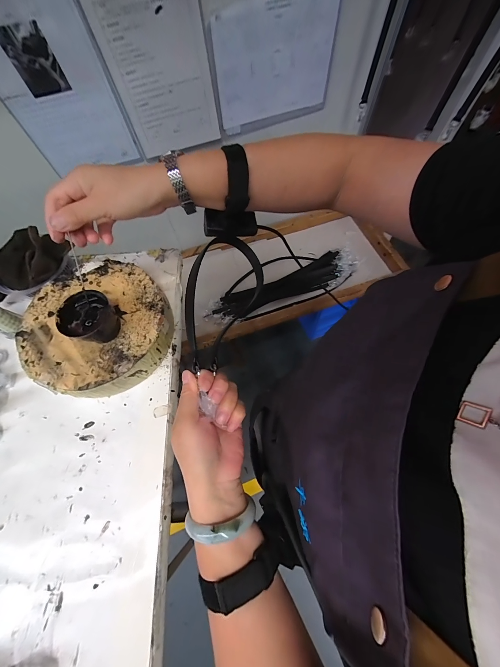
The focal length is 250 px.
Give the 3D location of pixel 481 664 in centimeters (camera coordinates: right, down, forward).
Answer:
(8.8, 12.6, 9.6)

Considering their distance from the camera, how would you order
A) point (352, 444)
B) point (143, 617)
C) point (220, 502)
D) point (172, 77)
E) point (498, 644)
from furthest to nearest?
point (172, 77), point (143, 617), point (220, 502), point (352, 444), point (498, 644)

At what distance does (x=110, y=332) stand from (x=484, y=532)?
0.372 metres

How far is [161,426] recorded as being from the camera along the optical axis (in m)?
0.346

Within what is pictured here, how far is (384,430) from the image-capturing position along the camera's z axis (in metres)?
0.137

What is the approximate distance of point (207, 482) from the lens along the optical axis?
0.731 ft

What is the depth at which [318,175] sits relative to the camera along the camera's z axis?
0.287m

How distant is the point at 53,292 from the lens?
0.372 meters

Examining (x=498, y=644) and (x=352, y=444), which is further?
(x=352, y=444)

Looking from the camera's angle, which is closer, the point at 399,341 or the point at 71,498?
the point at 399,341

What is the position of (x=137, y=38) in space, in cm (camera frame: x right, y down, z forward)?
(-21.9, -57.3, 49.2)

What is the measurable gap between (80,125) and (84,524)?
0.774 m

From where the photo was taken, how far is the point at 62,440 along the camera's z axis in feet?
1.118

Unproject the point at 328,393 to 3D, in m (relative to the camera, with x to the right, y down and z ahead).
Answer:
(0.062, 0.048, 0.200)

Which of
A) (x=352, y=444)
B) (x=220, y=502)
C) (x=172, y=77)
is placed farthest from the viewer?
(x=172, y=77)

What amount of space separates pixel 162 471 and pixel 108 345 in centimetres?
18.1

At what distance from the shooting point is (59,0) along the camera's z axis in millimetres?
432

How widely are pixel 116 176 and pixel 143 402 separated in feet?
0.909

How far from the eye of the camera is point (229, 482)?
0.771ft

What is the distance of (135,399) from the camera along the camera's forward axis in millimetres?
363

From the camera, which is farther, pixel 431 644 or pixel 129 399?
pixel 129 399

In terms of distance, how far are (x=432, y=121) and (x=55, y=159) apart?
0.884 m

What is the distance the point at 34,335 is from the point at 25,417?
0.379ft
